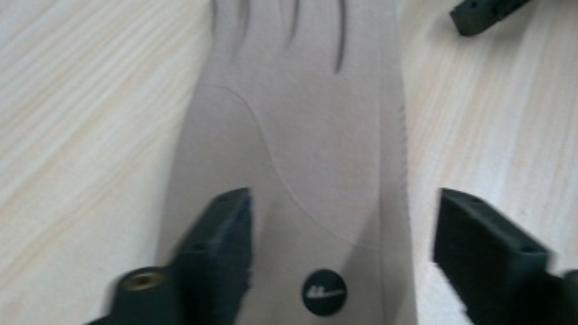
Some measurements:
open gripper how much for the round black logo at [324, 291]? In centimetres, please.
1.7
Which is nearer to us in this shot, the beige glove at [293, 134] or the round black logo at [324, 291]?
round black logo
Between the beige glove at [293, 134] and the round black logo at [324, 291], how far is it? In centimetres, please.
7.5
